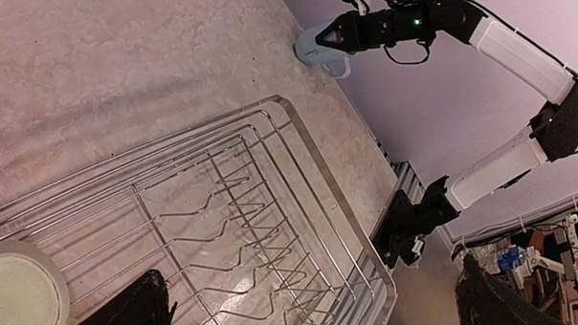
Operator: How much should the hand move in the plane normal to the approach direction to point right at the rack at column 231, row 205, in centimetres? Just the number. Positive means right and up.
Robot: -10, -19
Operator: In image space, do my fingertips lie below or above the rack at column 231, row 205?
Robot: below
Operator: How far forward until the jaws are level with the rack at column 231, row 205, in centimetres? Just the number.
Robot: 27
